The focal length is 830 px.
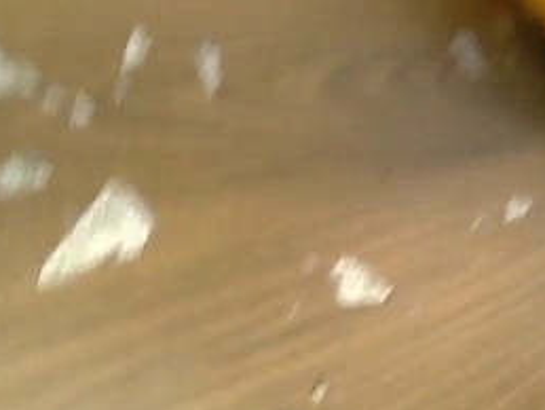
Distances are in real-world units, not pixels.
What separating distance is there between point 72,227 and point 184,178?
3.7cm

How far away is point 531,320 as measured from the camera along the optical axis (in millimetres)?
352

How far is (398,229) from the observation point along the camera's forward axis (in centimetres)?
29.5

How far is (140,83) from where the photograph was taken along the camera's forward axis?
22.7 centimetres

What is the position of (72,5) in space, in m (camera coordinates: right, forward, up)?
(-0.049, 0.215, 0.049)

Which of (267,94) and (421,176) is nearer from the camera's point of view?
(267,94)

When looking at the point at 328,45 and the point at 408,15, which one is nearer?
the point at 328,45

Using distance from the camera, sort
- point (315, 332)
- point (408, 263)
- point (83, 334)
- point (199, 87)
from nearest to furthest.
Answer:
1. point (83, 334)
2. point (199, 87)
3. point (315, 332)
4. point (408, 263)

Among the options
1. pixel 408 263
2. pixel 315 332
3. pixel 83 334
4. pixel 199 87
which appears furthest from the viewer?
pixel 408 263

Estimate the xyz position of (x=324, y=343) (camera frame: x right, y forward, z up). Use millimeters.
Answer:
(17, 264, -44)

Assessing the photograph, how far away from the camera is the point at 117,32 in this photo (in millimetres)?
223

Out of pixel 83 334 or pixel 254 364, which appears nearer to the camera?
pixel 83 334

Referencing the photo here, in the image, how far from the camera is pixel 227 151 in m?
0.244

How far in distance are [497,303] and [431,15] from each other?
119 millimetres

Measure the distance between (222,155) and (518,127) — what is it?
0.169 metres

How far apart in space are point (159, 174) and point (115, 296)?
0.117ft

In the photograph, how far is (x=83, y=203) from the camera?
21.1 cm

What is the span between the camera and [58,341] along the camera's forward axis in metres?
0.202

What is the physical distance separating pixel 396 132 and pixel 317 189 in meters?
0.048

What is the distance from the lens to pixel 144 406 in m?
0.216

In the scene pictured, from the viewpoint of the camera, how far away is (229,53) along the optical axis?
24.9 centimetres

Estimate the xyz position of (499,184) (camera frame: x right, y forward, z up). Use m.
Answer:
(0.096, 0.344, 0.008)

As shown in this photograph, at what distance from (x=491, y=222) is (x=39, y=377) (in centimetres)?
20.4
